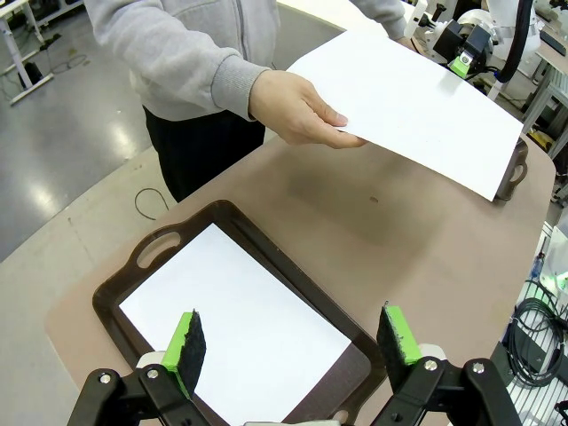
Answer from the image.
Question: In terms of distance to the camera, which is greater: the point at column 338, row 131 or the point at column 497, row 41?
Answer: the point at column 497, row 41

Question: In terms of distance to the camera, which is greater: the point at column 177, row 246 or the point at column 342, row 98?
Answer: the point at column 177, row 246

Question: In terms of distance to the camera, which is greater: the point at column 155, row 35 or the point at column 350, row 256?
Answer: the point at column 350, row 256

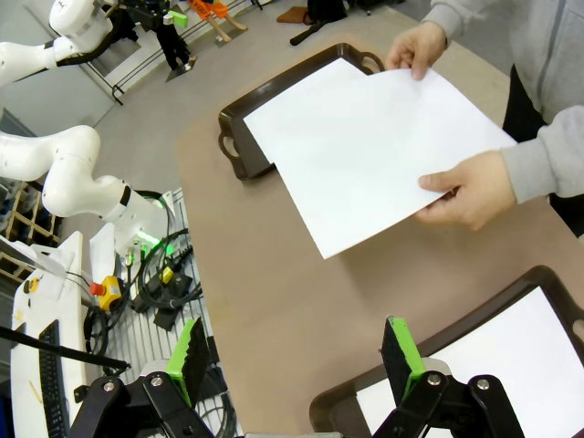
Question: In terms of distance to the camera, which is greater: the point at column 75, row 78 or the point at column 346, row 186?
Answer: the point at column 75, row 78

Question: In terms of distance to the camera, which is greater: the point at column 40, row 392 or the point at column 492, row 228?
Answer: the point at column 40, row 392

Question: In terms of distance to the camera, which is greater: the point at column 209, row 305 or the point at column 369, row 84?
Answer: the point at column 209, row 305

